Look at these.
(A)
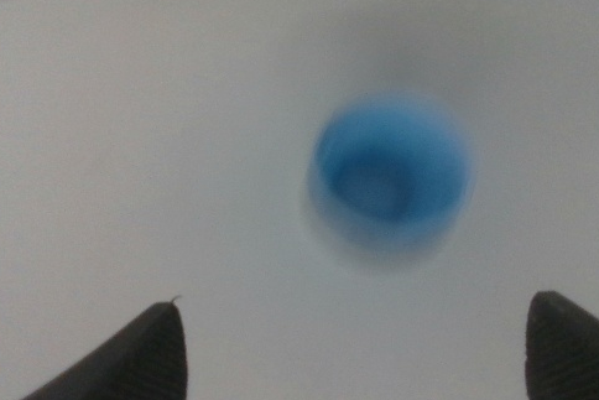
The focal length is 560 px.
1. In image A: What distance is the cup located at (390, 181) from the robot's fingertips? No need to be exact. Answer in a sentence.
Measured at the fingertips, my distance to the cup located at (390, 181) is 8 inches.
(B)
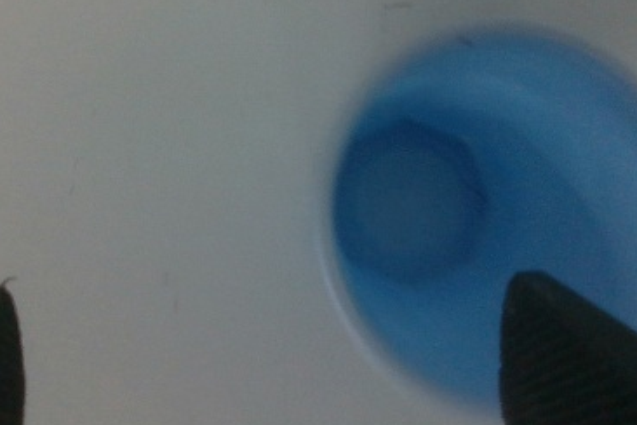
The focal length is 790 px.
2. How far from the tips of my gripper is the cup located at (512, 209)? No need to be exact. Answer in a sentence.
The gap between the jaw tips and the cup located at (512, 209) is about 5 inches.
